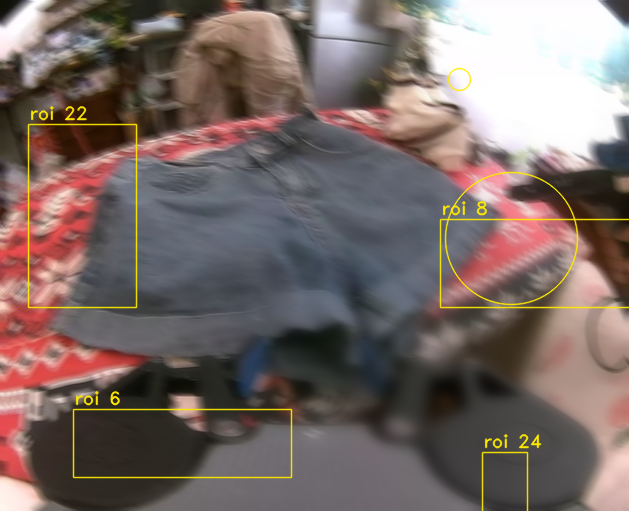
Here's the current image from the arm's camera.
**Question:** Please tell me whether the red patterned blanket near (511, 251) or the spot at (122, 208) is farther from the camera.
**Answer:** The red patterned blanket near (511, 251).

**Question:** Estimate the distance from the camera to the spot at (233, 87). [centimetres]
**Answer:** 100.9 centimetres.

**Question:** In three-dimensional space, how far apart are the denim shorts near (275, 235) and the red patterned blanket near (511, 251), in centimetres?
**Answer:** 29.0 centimetres.

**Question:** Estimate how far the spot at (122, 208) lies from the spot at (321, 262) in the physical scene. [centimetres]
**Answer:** 20.2 centimetres.

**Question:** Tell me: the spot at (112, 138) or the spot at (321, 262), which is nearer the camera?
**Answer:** The spot at (321, 262).

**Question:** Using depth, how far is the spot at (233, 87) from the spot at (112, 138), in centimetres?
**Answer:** 89.5 centimetres.

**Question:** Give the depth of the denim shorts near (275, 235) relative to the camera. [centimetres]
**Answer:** 26.3 centimetres.

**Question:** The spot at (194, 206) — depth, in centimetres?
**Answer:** 27.8 centimetres.

